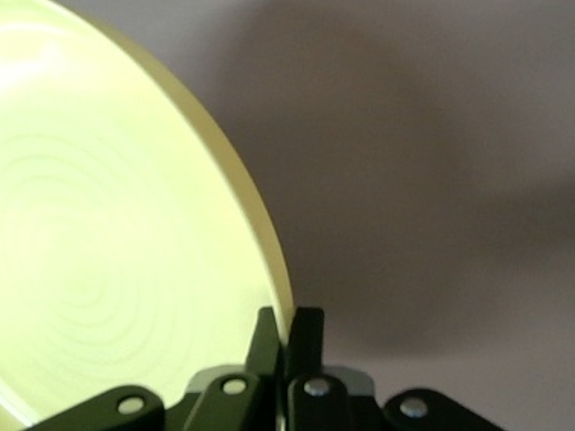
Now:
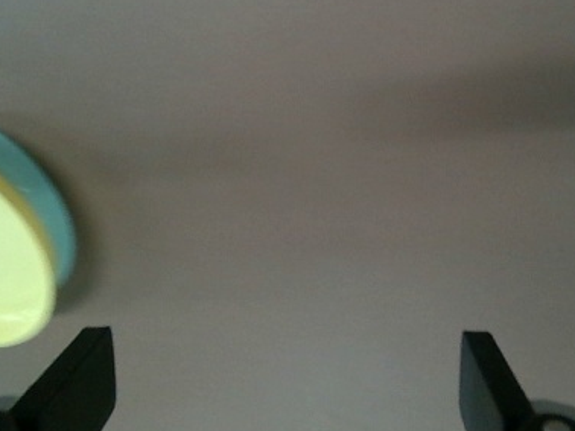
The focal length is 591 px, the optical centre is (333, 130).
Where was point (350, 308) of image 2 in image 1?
out of view
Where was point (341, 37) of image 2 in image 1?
[367, 195]
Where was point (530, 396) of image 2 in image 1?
on the gripper
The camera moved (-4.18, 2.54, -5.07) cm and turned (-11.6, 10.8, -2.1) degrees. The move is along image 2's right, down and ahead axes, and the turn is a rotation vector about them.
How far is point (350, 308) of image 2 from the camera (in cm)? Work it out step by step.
In image 1: out of view, so can't triangulate
Estimated depth ≈ 41.8 cm
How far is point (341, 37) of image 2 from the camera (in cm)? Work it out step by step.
In image 1: (367, 195)
Lens distortion: small
Without the rotation = (367, 195) rotated by (11.6, -10.8, 2.1) degrees = (255, 74)
Disparity in x = 255 - 341 = -86 px
Pixels from centre = 255 - 333 = -78 px
Depth = (focal length × move right - pixels from centre × move ahead) / disparity = (591 × (-4.18) - (-78) × (-5.07)) / (-86) = (-2470.38 - 395.46) / (-86) = -2865.84 / (-86) = 33.3 cm
